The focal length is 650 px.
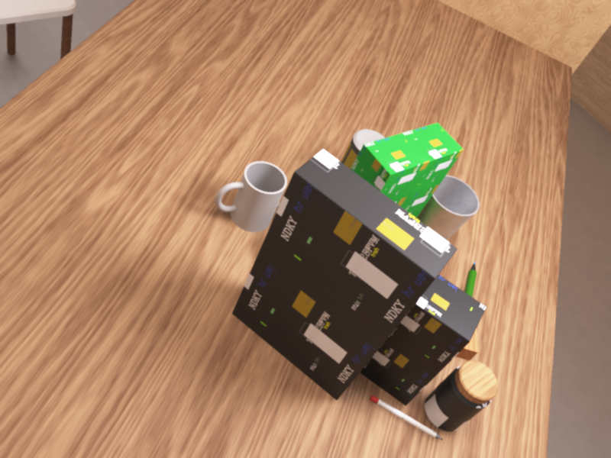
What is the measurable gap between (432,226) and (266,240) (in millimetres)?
389

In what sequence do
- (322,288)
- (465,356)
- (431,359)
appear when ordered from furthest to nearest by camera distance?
(465,356)
(431,359)
(322,288)

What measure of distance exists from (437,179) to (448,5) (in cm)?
91.3

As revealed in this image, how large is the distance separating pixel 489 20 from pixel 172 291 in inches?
48.84

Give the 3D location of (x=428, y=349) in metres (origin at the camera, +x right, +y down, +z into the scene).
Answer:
(0.155, 0.151, 0.814)

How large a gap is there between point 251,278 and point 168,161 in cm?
31.4

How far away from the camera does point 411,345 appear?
826 millimetres

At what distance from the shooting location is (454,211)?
1119mm

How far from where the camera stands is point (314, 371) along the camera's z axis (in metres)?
0.866

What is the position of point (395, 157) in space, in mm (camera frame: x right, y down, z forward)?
(125, -99, 903)

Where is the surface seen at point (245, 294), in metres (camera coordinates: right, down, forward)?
(-0.080, 0.087, 0.864)

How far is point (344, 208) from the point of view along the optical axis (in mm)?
686

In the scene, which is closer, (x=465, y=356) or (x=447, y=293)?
(x=447, y=293)

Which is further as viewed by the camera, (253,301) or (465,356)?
(465,356)

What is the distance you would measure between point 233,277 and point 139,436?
269mm

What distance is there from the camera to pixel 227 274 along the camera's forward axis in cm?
94.7

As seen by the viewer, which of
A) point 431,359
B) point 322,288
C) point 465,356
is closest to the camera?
point 322,288

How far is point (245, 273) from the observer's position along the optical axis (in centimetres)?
95.8

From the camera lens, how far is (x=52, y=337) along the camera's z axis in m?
0.802

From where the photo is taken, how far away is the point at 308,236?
737mm

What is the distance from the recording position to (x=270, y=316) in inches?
33.75

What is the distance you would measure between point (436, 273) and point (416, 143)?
323 millimetres
